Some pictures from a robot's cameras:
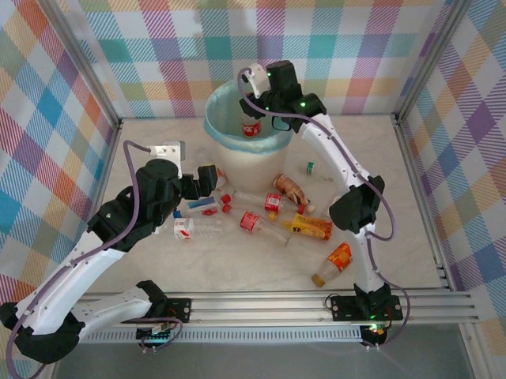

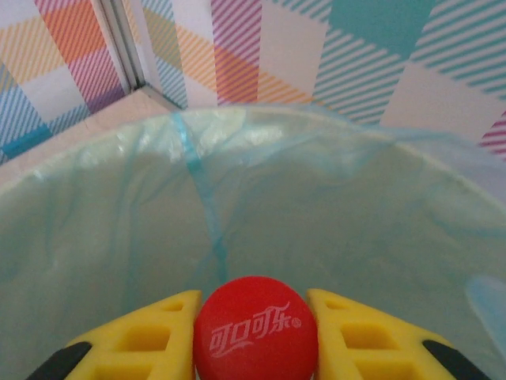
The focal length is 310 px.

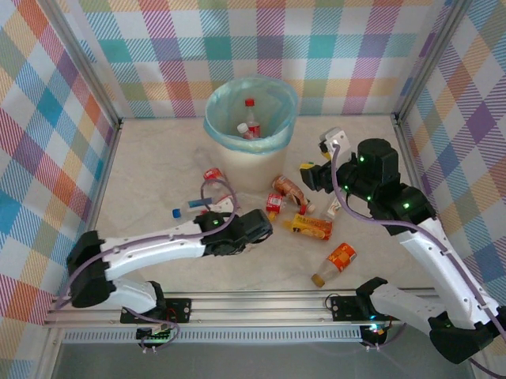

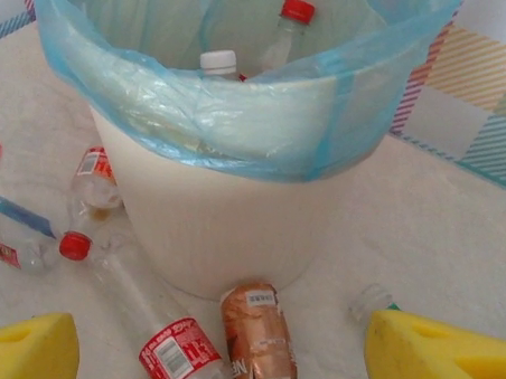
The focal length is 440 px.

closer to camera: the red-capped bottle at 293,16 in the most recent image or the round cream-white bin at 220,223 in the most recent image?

the round cream-white bin

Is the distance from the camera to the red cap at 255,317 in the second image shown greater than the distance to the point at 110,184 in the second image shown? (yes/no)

no

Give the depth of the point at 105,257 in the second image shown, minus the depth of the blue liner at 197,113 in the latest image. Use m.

-0.036 meters

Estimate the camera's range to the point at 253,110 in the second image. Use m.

approx. 0.166 meters

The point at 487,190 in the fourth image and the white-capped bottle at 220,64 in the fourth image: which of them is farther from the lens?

the point at 487,190 in the fourth image

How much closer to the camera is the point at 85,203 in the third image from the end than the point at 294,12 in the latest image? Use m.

0.248 meters

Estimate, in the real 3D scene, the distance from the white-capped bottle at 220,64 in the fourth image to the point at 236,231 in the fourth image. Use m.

approx. 0.149 meters

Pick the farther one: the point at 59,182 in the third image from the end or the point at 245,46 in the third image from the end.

the point at 245,46 in the third image from the end

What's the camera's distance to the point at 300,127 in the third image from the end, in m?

approx. 0.163 meters

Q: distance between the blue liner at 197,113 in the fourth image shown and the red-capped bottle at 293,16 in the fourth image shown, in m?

approx. 0.230 meters

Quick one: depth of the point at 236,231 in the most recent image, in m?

approx. 0.335 meters

